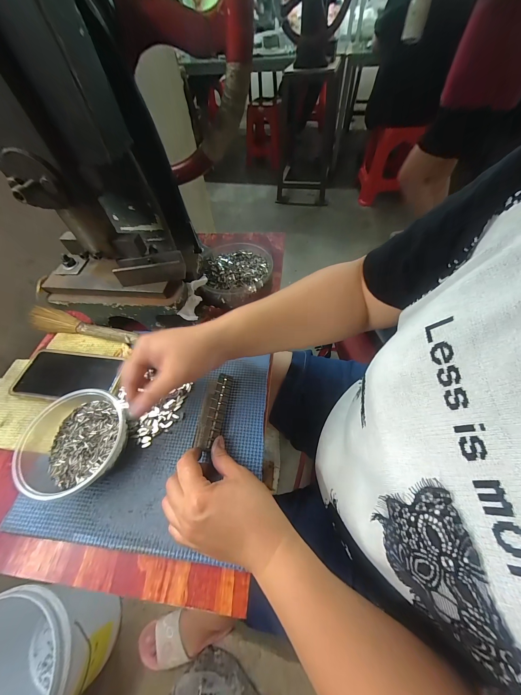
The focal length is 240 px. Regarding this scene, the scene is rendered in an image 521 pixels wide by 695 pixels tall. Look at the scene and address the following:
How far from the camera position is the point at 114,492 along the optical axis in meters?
0.279

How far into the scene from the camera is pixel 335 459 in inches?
12.75

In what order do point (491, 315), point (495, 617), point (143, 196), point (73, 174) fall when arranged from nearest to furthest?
point (495, 617), point (491, 315), point (73, 174), point (143, 196)

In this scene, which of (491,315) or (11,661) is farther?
(11,661)

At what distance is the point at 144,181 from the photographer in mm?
353

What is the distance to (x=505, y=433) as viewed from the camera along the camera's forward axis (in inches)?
5.65

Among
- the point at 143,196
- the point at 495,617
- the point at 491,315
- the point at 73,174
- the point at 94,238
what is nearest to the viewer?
the point at 495,617

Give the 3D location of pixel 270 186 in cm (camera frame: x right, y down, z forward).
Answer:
(10.0, -153.3, 233.5)

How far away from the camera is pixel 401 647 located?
0.189m

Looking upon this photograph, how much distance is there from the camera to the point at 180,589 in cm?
23.7

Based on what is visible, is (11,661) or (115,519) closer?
(115,519)

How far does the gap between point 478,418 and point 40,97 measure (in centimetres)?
41.7

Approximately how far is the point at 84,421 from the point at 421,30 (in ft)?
6.048

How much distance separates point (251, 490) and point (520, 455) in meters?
0.192

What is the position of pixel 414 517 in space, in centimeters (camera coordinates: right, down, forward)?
(9.9, 11.0, 15.8)

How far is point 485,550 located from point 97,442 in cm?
34.8

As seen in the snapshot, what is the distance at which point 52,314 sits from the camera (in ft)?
1.400

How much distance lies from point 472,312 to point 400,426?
9.5 centimetres

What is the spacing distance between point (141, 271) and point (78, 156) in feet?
0.415

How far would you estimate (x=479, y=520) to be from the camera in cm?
13.5

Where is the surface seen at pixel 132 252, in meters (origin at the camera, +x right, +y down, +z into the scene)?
(-0.178, -0.132, 0.339)

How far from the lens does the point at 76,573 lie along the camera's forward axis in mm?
246
